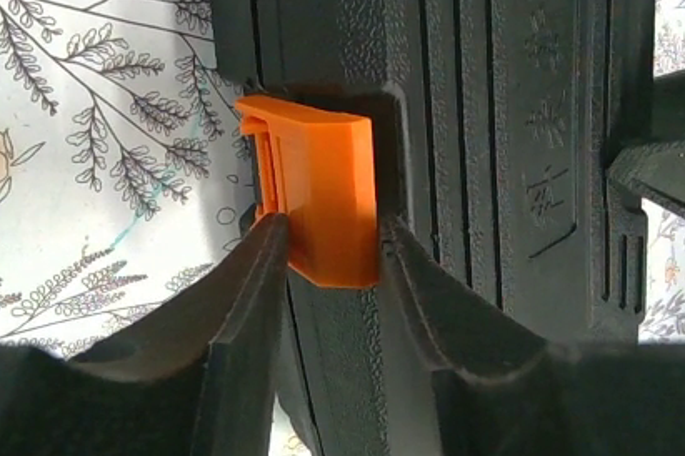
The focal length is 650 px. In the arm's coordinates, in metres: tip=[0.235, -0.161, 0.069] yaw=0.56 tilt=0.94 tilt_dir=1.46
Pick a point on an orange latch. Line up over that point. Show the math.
Orange latch: at (314, 153)
Where the gripper would land: (203, 179)
Error right in the picture ~ -0.008 m (measured parallel to the ground, though from here the point appears right of the landing spot)
Error up in the picture ~ 0.019 m
Picture right, in the arm's axes = (cos(yaw), sin(yaw)) = (cos(0.56), sin(0.56)) = (0.847, 0.531)
Picture up, in the arm's axes = (-sin(yaw), cos(yaw)) = (-0.531, 0.847)
Move = error right * picture right + error up * picture up = -0.008 * (0.847, 0.531) + 0.019 * (-0.531, 0.847) = (-0.017, 0.012) m
New position = tip + move = (0.235, -0.161) + (-0.017, 0.012) = (0.218, -0.149) m
Length of the move = sqrt((-0.017)**2 + 0.012**2) = 0.021 m
Lined up before moving (within 0.02 m)? 0.021 >= 0.02, so no
